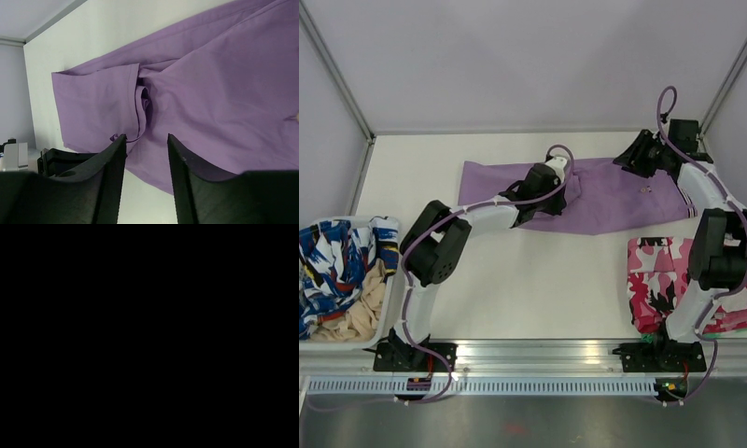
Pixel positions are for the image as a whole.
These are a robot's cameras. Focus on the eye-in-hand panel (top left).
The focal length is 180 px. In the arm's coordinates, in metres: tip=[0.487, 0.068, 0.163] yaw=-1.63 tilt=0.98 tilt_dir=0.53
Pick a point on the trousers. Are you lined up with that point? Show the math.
Trousers: at (224, 84)
Spot straight below the gripper: (211, 118)
Gap right in the picture ≈ 0.016 m
Gap up in the picture ≈ 0.048 m
Picture right, in the arm's axes = (cos(yaw), sin(yaw)) = (cos(-1.63), sin(-1.63)) = (-0.059, -0.998)
Picture up, in the arm's axes = (-sin(yaw), cos(yaw)) = (0.998, -0.059)
Move = gap right * picture right + gap up * picture up = 0.016 * (-0.059, -0.998) + 0.048 * (0.998, -0.059) = (0.047, -0.019) m
New position = tip + move = (0.487, 0.068) + (0.047, -0.019) = (0.534, 0.049) m
Distance to move = sqrt(0.047^2 + (-0.019)^2) = 0.051 m
Lined up (within 0.02 m)? 0.051 >= 0.02, so no
